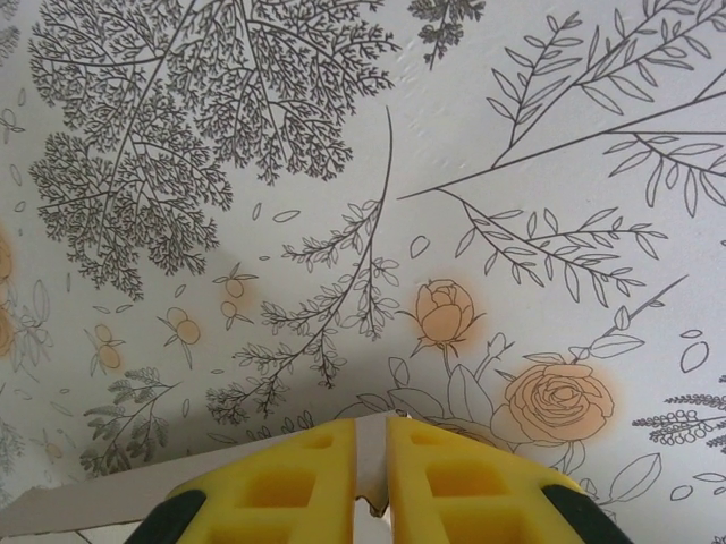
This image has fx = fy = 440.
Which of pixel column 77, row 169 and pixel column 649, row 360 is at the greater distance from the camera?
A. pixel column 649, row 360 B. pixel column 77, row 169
B. pixel column 77, row 169
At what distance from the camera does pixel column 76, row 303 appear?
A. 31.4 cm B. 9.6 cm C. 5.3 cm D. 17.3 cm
D. 17.3 cm
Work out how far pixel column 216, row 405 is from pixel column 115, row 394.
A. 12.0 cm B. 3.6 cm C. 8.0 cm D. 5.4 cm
D. 5.4 cm
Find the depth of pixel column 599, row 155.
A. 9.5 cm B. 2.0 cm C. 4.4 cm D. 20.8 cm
A. 9.5 cm
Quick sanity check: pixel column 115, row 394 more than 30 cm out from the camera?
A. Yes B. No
B. No
